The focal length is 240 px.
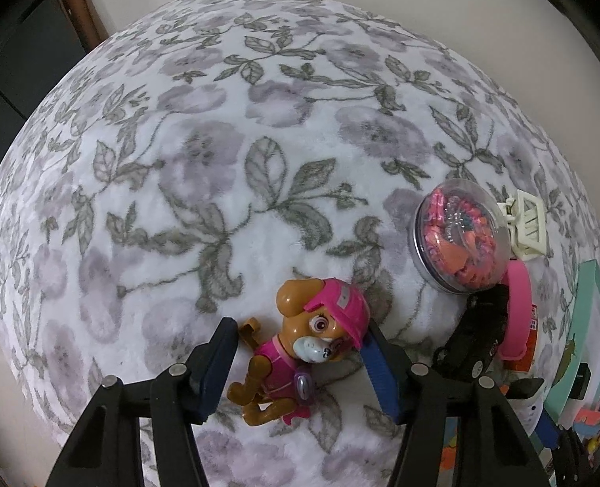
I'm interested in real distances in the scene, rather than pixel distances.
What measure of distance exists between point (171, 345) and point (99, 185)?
139mm

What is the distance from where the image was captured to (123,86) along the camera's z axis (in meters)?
0.177

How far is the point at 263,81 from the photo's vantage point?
0.173 meters

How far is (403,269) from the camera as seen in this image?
136 millimetres

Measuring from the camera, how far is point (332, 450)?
10.4 cm

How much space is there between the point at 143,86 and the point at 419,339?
1.071 ft

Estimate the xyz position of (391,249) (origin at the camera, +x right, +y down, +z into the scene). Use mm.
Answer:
(54, 3, 139)

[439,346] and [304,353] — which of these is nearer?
[304,353]

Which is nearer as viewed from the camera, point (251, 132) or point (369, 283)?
point (369, 283)

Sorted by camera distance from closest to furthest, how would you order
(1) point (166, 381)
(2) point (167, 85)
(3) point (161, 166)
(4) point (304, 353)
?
(1) point (166, 381), (4) point (304, 353), (3) point (161, 166), (2) point (167, 85)

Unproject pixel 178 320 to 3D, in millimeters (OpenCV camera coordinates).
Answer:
(-69, 43, 121)

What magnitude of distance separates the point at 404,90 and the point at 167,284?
25.0 centimetres

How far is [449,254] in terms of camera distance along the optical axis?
0.361 ft

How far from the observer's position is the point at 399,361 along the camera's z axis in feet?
0.239

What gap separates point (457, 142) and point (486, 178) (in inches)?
1.57

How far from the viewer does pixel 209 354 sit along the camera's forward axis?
77 mm

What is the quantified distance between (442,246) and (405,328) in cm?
5.2

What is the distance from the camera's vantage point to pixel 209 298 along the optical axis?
0.126 metres

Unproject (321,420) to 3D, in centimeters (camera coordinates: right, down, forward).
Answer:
(1.3, 9.9, 11.0)

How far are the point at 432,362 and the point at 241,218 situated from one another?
0.481ft

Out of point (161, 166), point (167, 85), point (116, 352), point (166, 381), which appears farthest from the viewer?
point (167, 85)

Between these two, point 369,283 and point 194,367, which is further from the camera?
point 369,283

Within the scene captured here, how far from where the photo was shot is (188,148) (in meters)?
0.150
